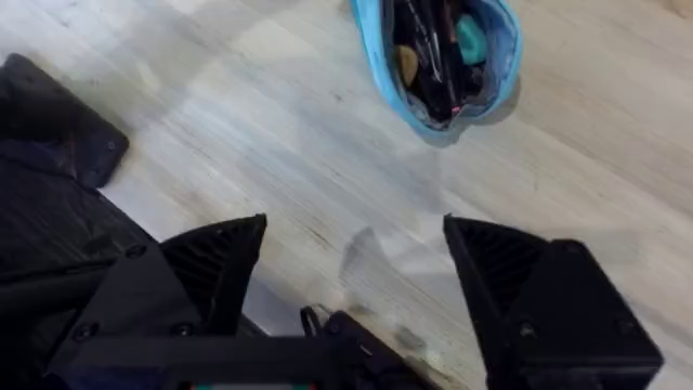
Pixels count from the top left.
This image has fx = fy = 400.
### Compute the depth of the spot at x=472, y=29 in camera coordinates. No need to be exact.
34 cm

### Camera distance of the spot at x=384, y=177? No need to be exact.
38 cm

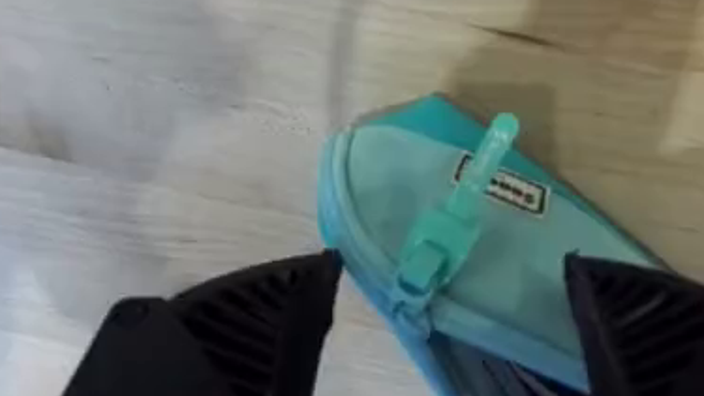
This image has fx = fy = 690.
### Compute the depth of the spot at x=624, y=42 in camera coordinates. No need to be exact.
25 cm

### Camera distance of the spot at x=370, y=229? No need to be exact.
22 cm

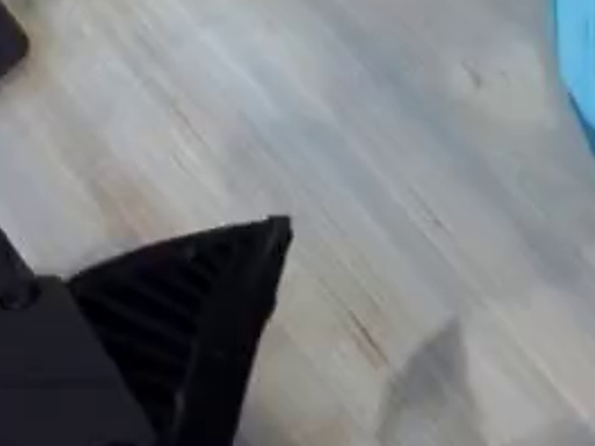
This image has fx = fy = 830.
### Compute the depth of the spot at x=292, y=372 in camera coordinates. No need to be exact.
42 cm

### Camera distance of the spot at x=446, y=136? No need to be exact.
41 cm

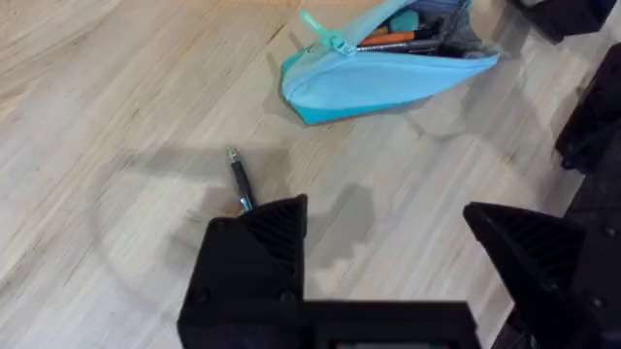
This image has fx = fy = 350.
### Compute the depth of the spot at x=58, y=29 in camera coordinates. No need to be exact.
35 cm

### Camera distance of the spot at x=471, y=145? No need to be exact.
46 cm

